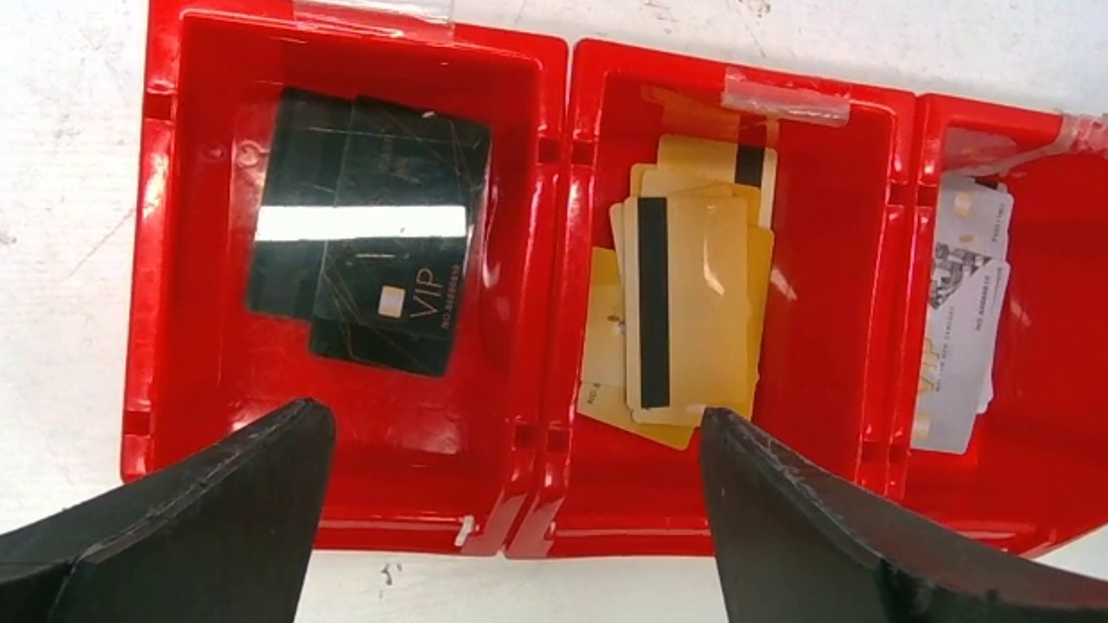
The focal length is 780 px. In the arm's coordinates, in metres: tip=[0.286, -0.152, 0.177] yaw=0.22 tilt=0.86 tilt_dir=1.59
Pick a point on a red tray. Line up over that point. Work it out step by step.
Red tray: at (545, 474)
Where the gripper would land: (438, 355)
Gap right in the image ≈ 0.027 m
Gap up in the image ≈ -0.032 m
Image right, in the arm's axes = (cos(yaw), sin(yaw)) = (cos(0.22), sin(0.22)) = (0.976, 0.218)
Image up, in the arm's axes = (-sin(yaw), cos(yaw)) = (-0.218, 0.976)
Move = gap right × image right + gap up × image up = 0.027 × (0.976, 0.218) + (-0.032) × (-0.218, 0.976) = (0.033, -0.025) m
Target = tip + move = (0.286, -0.152) + (0.033, -0.025) = (0.319, -0.177) m
Length of the move = √(0.033² + (-0.025)²) = 0.041 m
Lined up before moving (within 0.02 m)? 0.041 ≥ 0.02, so no
